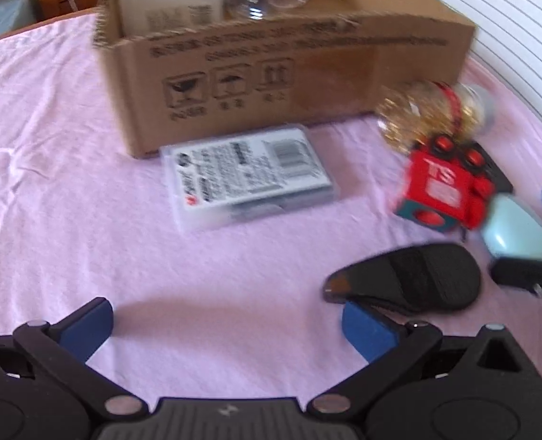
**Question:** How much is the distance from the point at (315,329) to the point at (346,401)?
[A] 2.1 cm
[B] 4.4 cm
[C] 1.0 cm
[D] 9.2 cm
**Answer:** D

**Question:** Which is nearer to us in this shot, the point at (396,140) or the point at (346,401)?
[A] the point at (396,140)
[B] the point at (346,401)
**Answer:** B

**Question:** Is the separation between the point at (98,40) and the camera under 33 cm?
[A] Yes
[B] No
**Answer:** A

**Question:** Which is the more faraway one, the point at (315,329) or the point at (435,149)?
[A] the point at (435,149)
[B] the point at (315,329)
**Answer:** A

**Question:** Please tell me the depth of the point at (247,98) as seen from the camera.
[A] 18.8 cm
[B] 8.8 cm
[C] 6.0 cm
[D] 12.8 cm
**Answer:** A

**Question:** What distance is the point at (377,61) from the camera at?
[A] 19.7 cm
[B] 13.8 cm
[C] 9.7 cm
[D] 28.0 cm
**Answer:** A

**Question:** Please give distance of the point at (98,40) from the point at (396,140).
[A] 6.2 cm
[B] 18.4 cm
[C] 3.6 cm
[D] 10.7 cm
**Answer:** B

